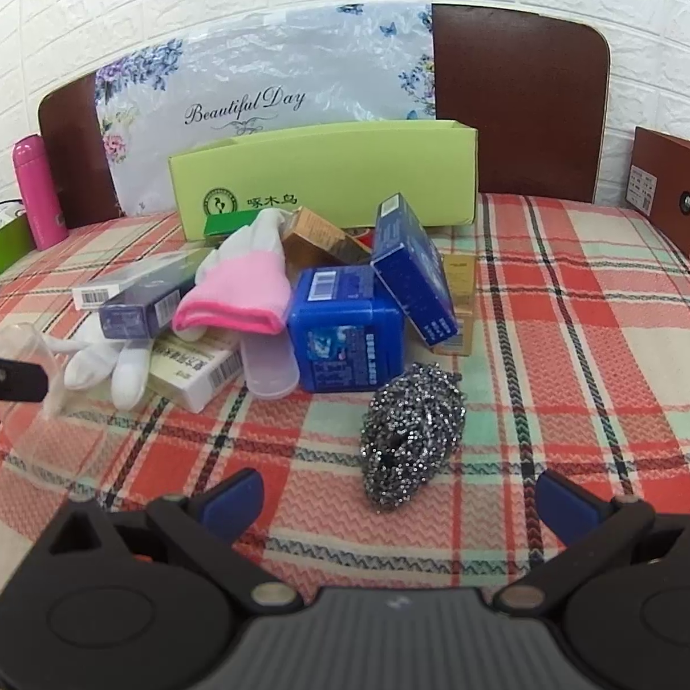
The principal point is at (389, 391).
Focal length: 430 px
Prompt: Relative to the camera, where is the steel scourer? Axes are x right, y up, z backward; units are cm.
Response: (0.5, -2.5, -16.8)

